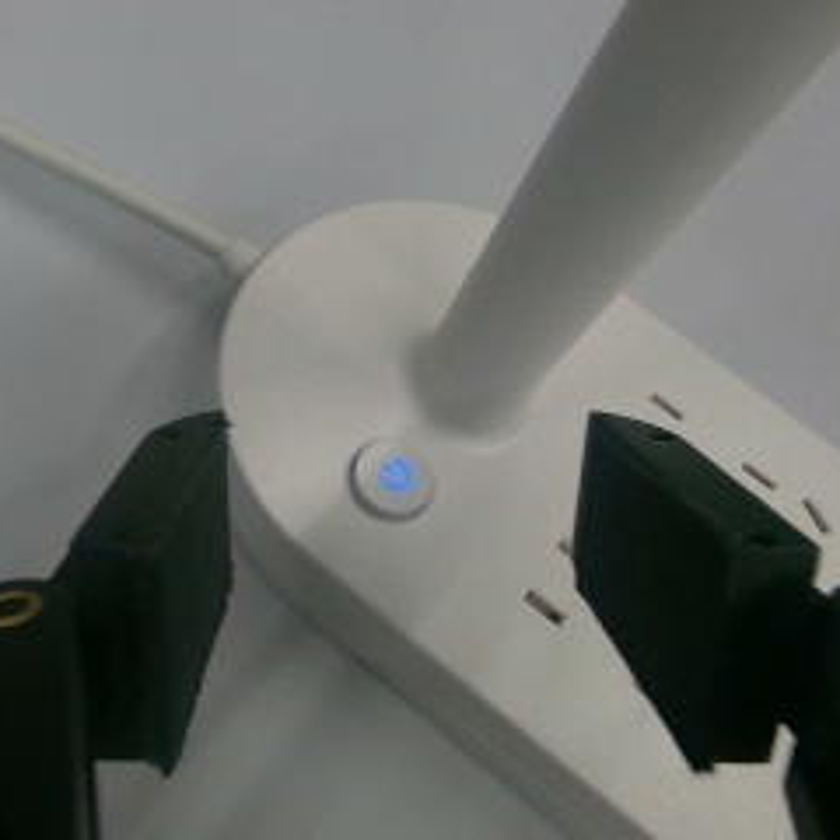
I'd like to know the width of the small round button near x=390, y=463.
The small round button near x=390, y=463 is roughly 1.5 cm across.
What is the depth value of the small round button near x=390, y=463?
The estimated depth of the small round button near x=390, y=463 from the camera is 14.2 cm.
